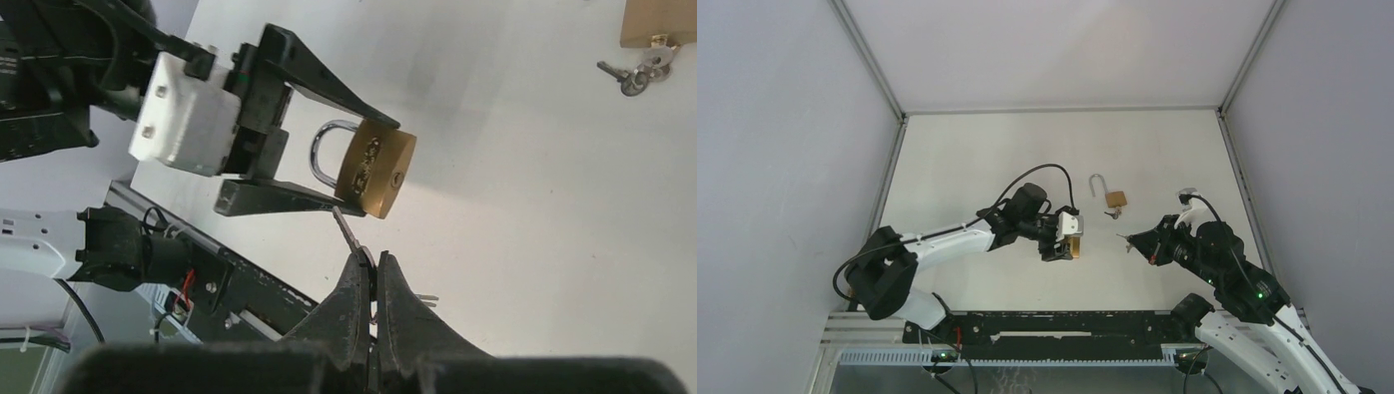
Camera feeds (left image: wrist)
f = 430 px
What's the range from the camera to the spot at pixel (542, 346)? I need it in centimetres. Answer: I'd estimate 31.4 cm.
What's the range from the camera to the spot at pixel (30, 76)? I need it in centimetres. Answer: I'd estimate 27.3 cm.
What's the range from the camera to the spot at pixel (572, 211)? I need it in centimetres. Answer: I'd estimate 32.3 cm.
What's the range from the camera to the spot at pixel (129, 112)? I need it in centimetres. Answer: I'd estimate 29.2 cm.
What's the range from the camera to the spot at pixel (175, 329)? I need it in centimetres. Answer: I'd estimate 59.5 cm.
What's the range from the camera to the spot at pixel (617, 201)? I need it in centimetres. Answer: I'd estimate 30.6 cm.
